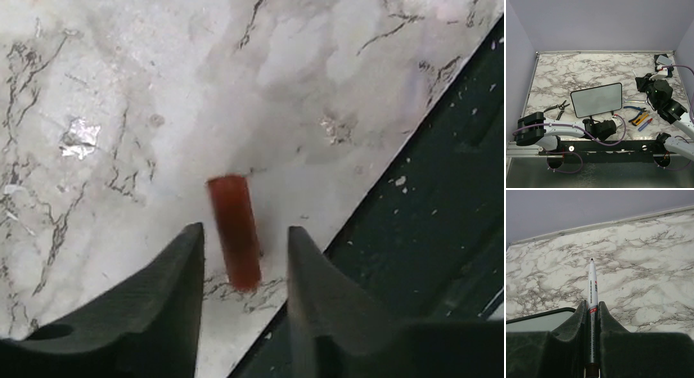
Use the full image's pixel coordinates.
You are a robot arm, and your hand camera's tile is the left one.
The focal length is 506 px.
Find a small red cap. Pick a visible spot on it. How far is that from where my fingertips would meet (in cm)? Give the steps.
Where the fingertips would meet: pixel (246, 237), depth ≈ 14.9 cm
Small red cap: pixel (234, 230), depth ≈ 16.6 cm
Ahead = object depth - fingertip depth = 16.6 - 14.9 = 1.7 cm
Right of the fingertips ≈ -0.5 cm
Down from the fingertips ≈ 0.0 cm
Total distance = √(ahead² + right² + down²) = √(1.7² + (-0.5)² + 0.0²) = 1.8 cm
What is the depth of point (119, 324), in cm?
7.8
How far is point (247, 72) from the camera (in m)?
0.153
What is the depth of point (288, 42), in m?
0.151
